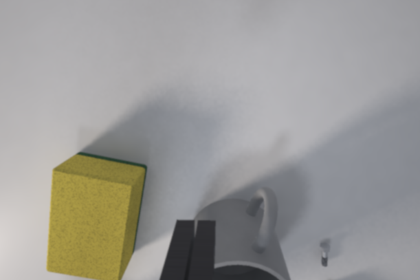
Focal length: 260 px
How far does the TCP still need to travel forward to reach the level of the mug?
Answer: 2.6 inches
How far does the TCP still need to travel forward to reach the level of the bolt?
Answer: 5.0 inches
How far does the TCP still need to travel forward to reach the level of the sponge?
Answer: 3.7 inches
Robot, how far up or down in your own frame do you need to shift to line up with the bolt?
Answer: down by 4.7 inches
